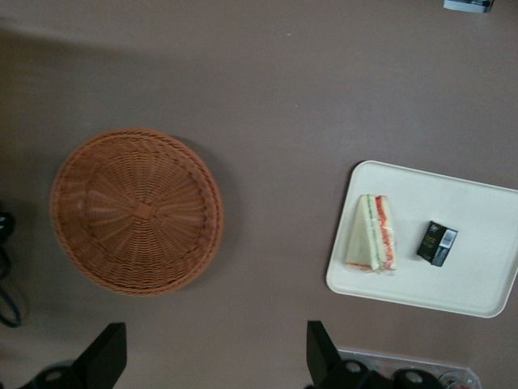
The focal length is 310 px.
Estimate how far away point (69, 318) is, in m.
0.626
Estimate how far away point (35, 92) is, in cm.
54.6
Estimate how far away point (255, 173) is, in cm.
58.1
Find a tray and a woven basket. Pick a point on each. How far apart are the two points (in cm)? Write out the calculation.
Tray: pixel (472, 284), depth ≈ 63.3 cm
Woven basket: pixel (137, 207), depth ≈ 57.4 cm
Difference in the image plane ≈ 67.3 cm
Depth difference = 63.3 - 57.4 = 5.9 cm
Total distance = √(difference in the image plane² + depth difference²) = √(67.3² + 5.9²) = 67.6 cm
